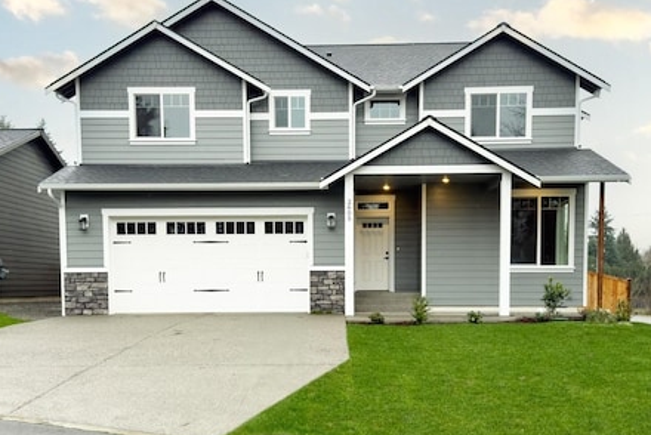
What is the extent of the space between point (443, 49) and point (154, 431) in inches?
553

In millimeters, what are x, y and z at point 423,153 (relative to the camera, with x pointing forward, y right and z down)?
(10519, 2238, -1477)

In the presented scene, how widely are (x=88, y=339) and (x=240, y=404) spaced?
4.93 meters

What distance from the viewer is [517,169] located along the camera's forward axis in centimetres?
1030

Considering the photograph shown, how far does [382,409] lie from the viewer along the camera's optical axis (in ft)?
16.9

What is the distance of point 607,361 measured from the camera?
7082mm

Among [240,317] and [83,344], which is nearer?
[83,344]

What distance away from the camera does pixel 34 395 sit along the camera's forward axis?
5.98 metres

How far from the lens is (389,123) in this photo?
13.1 meters

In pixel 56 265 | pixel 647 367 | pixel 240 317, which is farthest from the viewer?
pixel 56 265

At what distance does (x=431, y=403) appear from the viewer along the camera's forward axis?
17.6ft

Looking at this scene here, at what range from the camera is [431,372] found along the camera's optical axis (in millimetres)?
6610

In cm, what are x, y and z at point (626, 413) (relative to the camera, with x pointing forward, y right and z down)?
(502, 319, 206)

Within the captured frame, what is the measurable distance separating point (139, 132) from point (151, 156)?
707 mm

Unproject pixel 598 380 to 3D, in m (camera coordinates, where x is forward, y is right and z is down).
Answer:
(6.14, 3.55, 2.11)

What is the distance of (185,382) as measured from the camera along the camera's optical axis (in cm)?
637

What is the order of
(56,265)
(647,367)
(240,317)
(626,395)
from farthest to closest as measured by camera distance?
(56,265) → (240,317) → (647,367) → (626,395)

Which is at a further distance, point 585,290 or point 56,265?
point 56,265

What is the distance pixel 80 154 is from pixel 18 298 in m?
7.40

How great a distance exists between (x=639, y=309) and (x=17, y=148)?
37.4 metres

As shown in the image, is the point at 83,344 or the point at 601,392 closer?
the point at 601,392

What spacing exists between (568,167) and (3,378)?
1181 cm

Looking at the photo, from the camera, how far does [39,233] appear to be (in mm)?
17964
